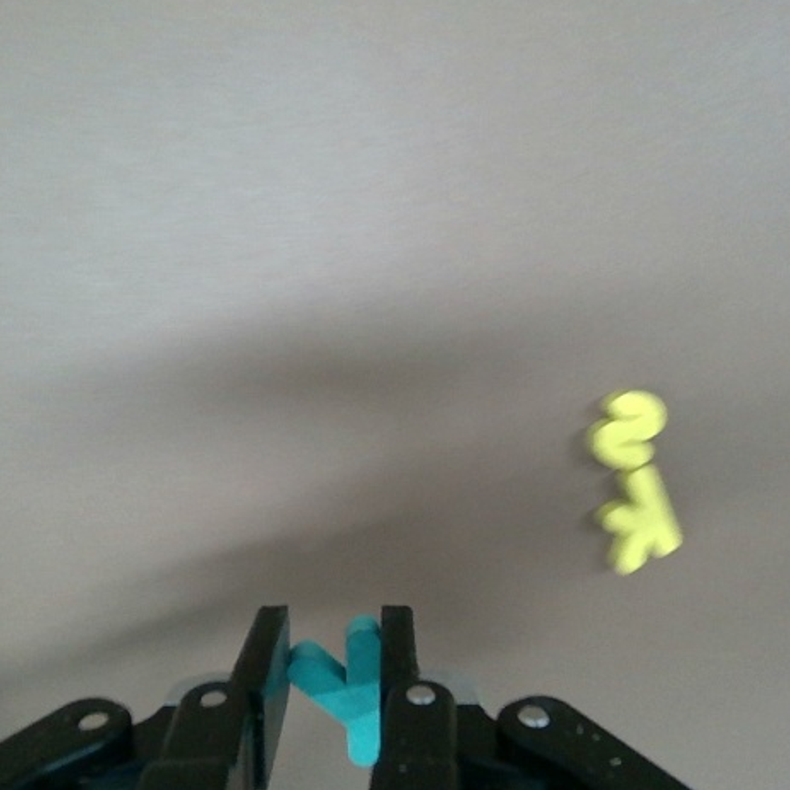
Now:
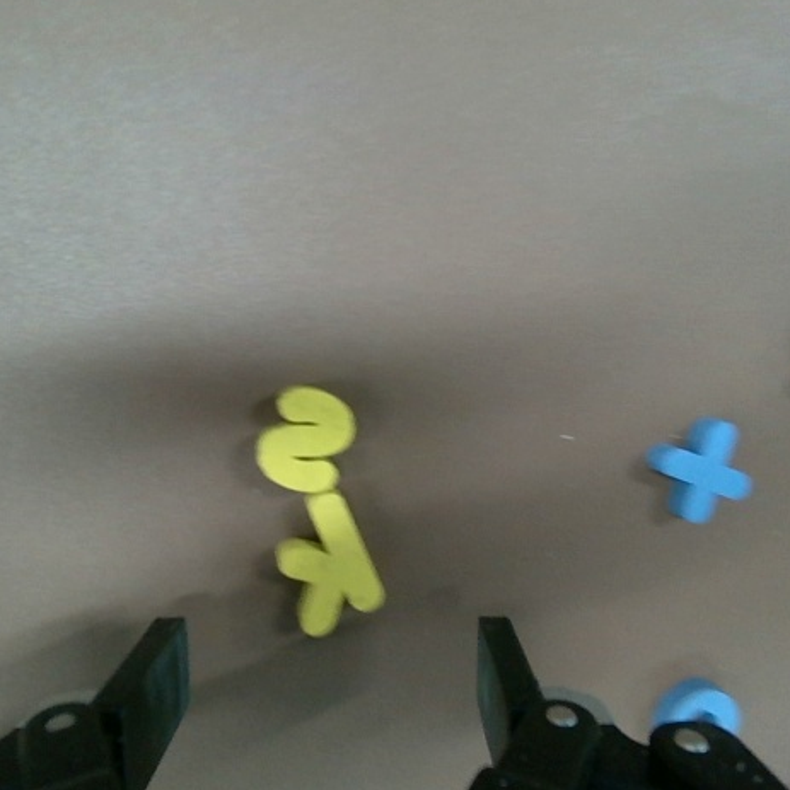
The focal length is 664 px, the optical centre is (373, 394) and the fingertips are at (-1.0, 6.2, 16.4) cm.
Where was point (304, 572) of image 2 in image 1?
[620, 527]
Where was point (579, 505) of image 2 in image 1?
out of view
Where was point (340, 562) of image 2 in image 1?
[651, 519]
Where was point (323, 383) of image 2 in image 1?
[637, 387]
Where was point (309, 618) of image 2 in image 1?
[626, 560]
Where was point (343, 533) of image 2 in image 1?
[654, 497]
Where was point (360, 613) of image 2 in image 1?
[660, 556]
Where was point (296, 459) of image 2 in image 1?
[620, 445]
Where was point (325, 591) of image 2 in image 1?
[638, 540]
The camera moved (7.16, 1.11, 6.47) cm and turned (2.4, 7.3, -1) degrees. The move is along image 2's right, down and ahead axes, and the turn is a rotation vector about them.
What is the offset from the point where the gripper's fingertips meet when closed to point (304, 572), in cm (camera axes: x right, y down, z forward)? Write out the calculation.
Same point in image 1: (620, 527)
Lens distortion: small
Corrected for the turn = (620, 527) rotated by (-2.4, -7.3, 1) degrees = (527, 554)
Shift in x = 527 - 304 = 223 px
Pixels from centre = 527 - 373 = 154 px
Depth = (focal length * move right - pixels from centre * move ahead) / shift = (664 * 7.16 - 154 * 6.47) / 223 = (4754.24 - 996.38) / 223 = 3757.86 / 223 = 16.9 cm
Right of the camera = (x - centre x) * depth / focal length = (304 - 373) * 16.9 / 664 = -1.8 cm
Down from the camera = (y - centre y) * depth / focal length = (572 - 394) * 16.9 / 664 = 4.5 cm
Offset = (right, down, depth) - fingertips = (-1.8, 4.5, 16.9) - (-1.0, 6.2, 16.4) = (-0.8, -1.7, 0.5) cm
Between the fingers? maybe
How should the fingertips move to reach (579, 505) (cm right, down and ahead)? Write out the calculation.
Same point in image 1: out of view, so can't triangulate
Estimated depth: about 19.1 cm
Right of the camera = (x - centre x) * depth / focal length = (579 - 373) * 19.1 / 664 = 5.9 cm
Down from the camera = (y - centre y) * depth / focal length = (505 - 394) * 19.1 / 664 = 3.2 cm
Offset = (right, down, depth) - fingertips = (5.9, 3.2, 19.1) - (-1.0, 6.2, 16.4) = (6.9, -3.0, 2.7) cm
Between the fingers? no
